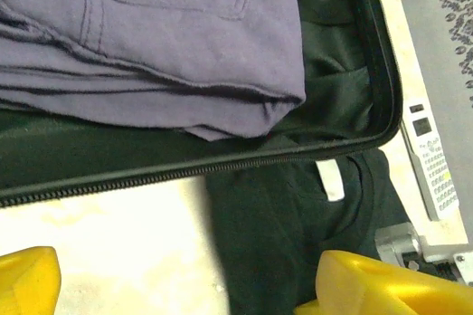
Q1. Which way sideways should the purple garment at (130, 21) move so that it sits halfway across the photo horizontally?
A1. Right.

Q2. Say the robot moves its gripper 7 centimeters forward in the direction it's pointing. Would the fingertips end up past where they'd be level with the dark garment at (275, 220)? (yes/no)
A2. No.

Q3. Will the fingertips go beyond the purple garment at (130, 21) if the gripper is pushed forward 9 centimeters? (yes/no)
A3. No.

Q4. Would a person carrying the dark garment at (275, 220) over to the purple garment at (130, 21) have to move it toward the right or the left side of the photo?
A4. Left.

